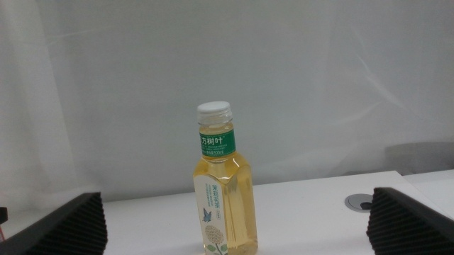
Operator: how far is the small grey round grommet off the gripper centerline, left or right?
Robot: Right: 20.2 cm
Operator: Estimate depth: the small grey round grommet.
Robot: 50.8 cm
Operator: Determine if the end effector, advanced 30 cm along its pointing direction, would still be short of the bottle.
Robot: No
